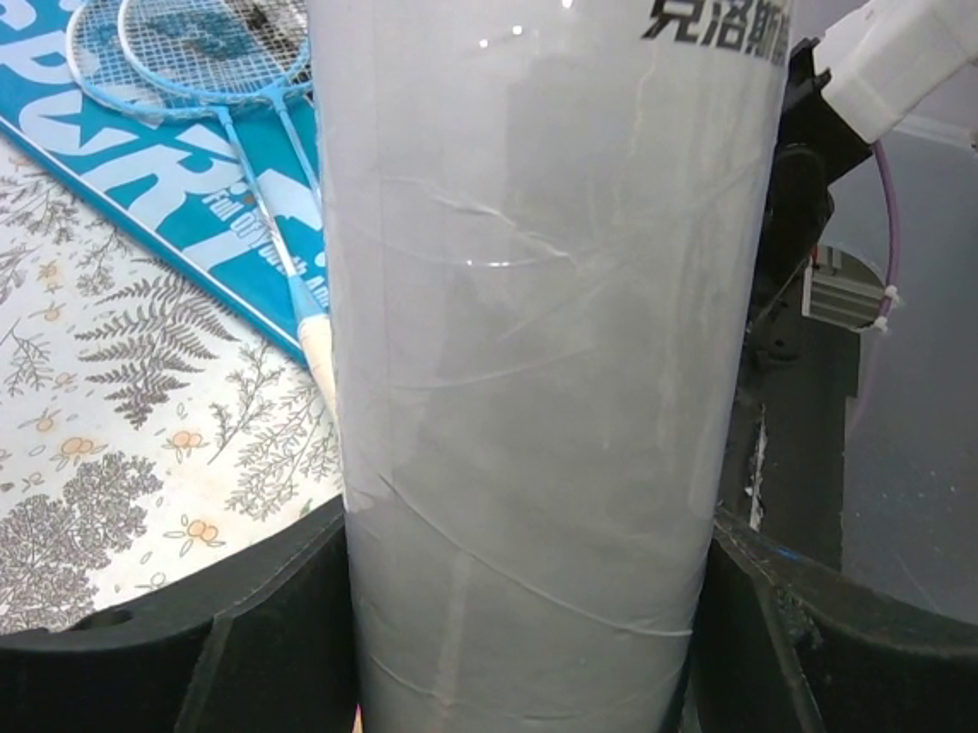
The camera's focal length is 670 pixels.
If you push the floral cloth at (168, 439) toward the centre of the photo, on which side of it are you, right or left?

left

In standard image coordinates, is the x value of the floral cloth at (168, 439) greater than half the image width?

no

